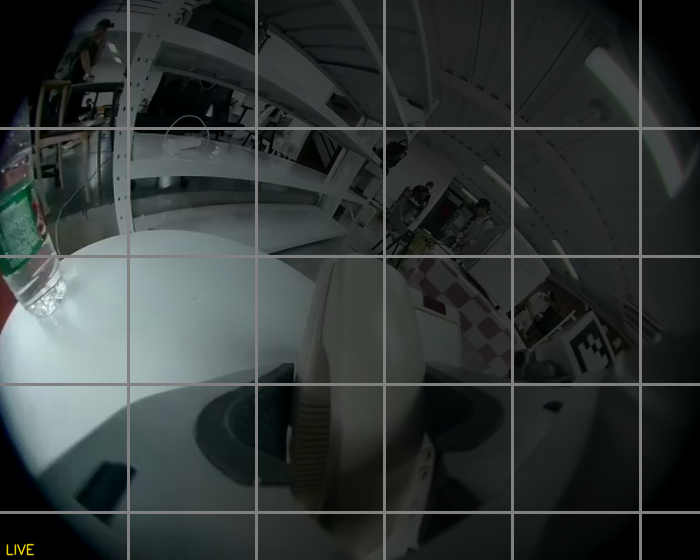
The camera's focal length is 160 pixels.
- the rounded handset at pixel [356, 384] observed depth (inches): 2.2
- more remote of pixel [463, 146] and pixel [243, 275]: pixel [463, 146]
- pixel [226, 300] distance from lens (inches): 6.5
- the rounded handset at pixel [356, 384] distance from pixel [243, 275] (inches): 8.4
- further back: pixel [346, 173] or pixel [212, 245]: pixel [346, 173]
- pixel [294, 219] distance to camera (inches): 57.7
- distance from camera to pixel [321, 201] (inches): 80.0
